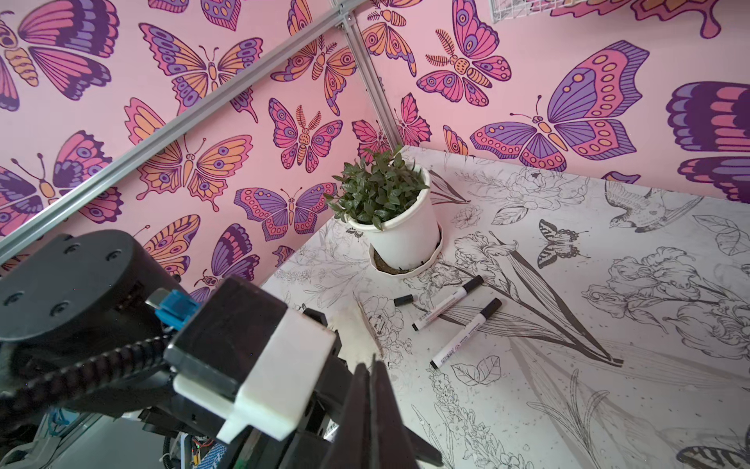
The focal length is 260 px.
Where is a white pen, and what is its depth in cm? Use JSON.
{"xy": [475, 282], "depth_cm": 43.8}
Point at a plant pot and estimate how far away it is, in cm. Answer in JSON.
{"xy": [407, 240], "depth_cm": 47.0}
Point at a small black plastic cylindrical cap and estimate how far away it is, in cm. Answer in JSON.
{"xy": [402, 300], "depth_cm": 48.0}
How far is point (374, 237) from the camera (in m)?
0.479
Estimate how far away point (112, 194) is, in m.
0.558
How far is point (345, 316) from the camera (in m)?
0.520
